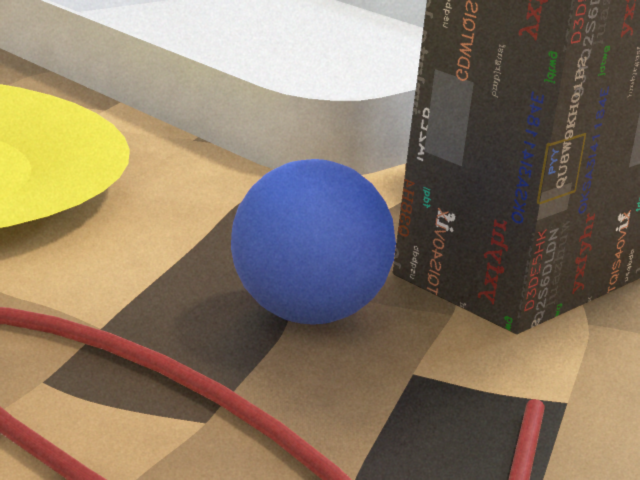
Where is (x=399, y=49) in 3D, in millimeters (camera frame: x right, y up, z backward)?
(48, 116, -784)

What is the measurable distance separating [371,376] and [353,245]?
0.04m

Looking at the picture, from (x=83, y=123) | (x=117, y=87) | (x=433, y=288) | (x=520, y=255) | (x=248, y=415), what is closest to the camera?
(x=248, y=415)

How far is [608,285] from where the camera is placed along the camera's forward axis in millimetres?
491

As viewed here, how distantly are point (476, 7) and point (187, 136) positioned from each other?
21.6 centimetres

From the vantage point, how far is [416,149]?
1.536ft

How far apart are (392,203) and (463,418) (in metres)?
0.17

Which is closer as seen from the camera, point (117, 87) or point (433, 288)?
point (433, 288)

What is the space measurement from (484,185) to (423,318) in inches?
2.07

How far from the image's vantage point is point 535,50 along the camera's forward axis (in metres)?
0.42

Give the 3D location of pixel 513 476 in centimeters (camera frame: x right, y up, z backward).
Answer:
(5.5, -6.7, -36.4)

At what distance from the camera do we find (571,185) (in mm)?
445

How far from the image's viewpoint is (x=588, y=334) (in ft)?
1.51

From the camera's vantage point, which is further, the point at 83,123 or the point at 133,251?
the point at 83,123

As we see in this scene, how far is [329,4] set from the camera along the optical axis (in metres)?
0.87

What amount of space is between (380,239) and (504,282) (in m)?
0.06

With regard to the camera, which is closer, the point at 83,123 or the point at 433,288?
the point at 433,288

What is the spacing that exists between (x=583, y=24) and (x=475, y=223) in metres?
0.08

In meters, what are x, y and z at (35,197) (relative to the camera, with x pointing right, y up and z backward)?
(-0.111, 0.017, -0.502)

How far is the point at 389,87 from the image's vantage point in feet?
2.32

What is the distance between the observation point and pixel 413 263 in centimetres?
48.2

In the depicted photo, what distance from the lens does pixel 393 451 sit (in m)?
0.38

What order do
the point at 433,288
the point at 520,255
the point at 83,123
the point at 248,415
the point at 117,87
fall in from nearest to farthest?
1. the point at 248,415
2. the point at 520,255
3. the point at 433,288
4. the point at 83,123
5. the point at 117,87
